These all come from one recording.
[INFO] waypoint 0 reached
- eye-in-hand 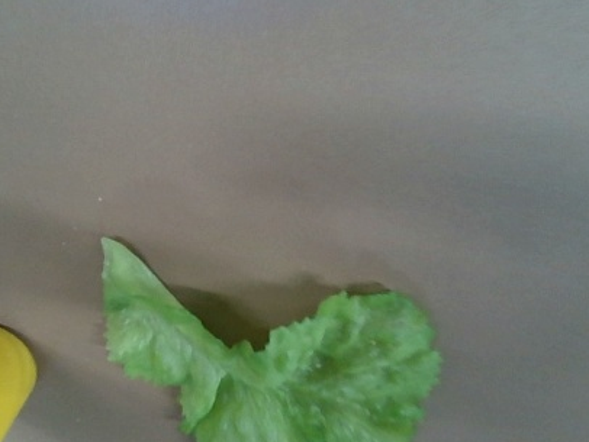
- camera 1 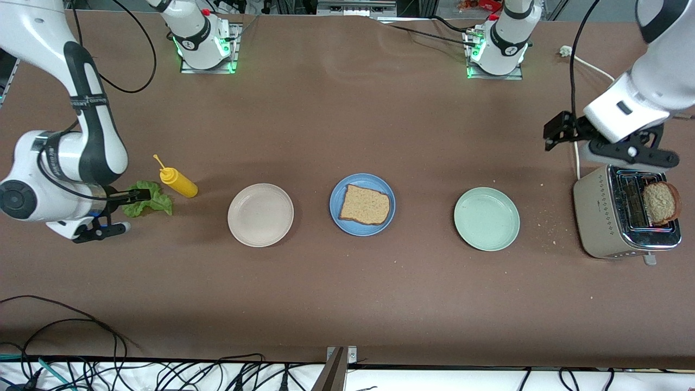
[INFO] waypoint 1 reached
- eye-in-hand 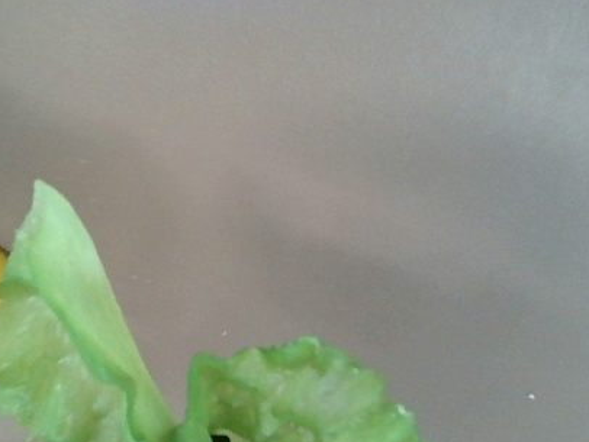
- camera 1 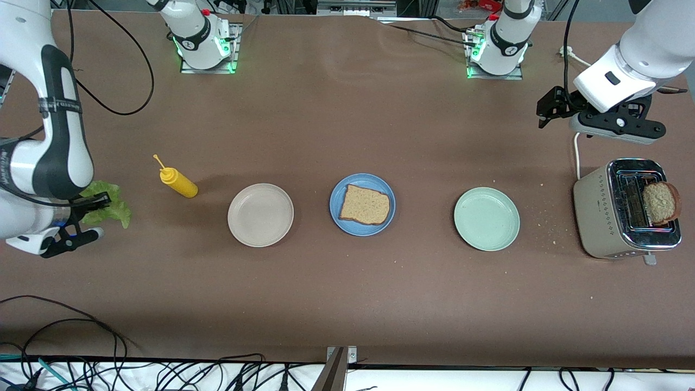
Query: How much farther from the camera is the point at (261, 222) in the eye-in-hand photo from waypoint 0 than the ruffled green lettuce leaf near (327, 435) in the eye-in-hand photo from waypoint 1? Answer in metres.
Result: 0.087 meters
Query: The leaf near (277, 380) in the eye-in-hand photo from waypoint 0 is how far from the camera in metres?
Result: approximately 0.231 meters
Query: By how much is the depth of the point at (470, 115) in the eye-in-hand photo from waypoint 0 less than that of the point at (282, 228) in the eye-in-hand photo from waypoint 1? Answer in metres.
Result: 0.095 meters
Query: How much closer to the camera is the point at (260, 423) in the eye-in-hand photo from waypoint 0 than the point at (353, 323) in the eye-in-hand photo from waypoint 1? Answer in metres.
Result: 0.096 meters
